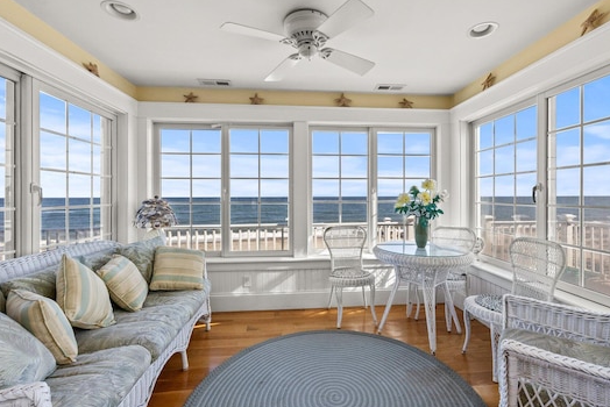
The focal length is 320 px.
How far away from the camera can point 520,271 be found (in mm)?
2351

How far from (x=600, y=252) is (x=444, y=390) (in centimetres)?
141

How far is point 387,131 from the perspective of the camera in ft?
12.3

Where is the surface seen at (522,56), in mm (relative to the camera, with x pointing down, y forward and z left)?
(-1213, 2484, -1790)

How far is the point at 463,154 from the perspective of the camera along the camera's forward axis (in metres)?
3.50

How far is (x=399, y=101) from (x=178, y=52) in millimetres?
2335

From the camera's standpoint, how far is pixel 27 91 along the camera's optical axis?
7.41 feet

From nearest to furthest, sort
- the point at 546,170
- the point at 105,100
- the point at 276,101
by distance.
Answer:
the point at 546,170 < the point at 105,100 < the point at 276,101

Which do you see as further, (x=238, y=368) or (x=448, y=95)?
(x=448, y=95)

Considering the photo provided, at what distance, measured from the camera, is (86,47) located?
2.59m

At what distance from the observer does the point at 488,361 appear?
235 centimetres

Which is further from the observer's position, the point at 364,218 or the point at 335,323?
the point at 364,218

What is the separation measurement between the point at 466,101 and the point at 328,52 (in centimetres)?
192

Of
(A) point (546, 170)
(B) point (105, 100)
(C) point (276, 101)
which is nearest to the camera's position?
(A) point (546, 170)

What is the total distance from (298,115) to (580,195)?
2.63 meters

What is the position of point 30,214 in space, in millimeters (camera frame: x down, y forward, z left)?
(71, 2298, 1862)

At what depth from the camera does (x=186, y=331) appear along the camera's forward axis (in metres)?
2.39

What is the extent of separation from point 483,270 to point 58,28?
399 centimetres

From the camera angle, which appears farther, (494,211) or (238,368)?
(494,211)

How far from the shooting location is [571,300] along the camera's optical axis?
6.97 feet

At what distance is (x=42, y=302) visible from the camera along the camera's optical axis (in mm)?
1595

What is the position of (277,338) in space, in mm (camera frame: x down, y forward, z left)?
(1163, 2789, 225)

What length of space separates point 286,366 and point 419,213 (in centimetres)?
166
